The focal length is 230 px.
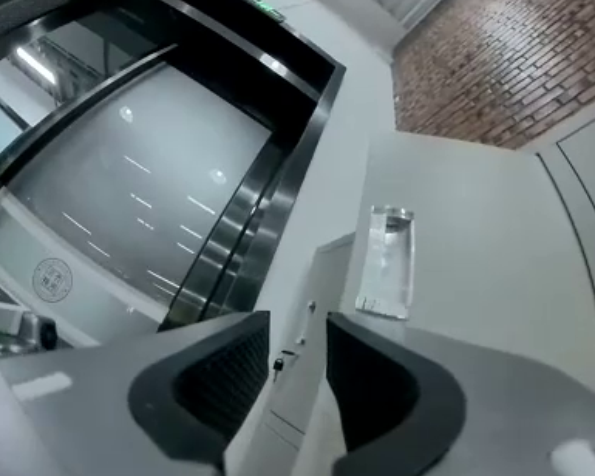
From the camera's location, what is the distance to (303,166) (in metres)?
0.819

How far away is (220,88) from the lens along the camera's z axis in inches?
39.98

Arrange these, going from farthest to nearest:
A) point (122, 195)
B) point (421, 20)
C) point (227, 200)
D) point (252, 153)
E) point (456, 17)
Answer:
point (421, 20), point (456, 17), point (252, 153), point (227, 200), point (122, 195)

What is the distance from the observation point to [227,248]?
80.4 cm

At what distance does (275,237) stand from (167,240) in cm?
36.6

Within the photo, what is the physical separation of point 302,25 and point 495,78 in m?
1.501

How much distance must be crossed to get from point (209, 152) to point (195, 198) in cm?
22.6

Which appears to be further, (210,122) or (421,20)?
(421,20)

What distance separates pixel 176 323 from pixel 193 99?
94.8cm

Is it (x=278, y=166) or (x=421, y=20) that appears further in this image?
(x=421, y=20)

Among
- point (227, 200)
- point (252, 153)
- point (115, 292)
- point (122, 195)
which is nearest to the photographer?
point (115, 292)

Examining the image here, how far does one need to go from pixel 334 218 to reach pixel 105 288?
77.6cm

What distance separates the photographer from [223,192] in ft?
2.864

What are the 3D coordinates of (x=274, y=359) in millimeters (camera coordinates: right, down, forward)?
(-58, 306, 566)

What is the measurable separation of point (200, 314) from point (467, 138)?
1.284m

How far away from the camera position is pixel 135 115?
75.8 cm

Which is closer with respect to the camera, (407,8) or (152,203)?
(152,203)

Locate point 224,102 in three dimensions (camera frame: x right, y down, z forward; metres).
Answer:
(-0.371, -0.663, 1.011)

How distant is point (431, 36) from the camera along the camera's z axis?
161.0 cm

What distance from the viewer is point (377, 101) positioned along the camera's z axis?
59.29 inches

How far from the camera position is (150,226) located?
2.300 feet

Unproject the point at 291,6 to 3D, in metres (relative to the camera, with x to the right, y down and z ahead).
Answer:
(-0.078, -2.117, 1.529)

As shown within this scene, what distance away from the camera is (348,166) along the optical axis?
3.268ft
